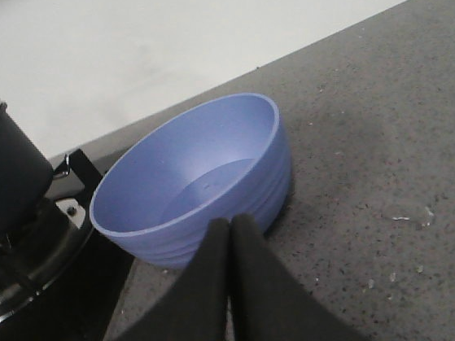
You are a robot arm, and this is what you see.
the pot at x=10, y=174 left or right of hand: left
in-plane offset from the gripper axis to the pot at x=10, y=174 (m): left by 0.181, down by 0.075
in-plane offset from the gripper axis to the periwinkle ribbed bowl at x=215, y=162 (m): left by 0.012, down by 0.074
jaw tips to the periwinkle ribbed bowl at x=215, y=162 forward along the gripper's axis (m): 0.224
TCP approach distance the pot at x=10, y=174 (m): 0.206
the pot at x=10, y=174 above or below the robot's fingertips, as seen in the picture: above
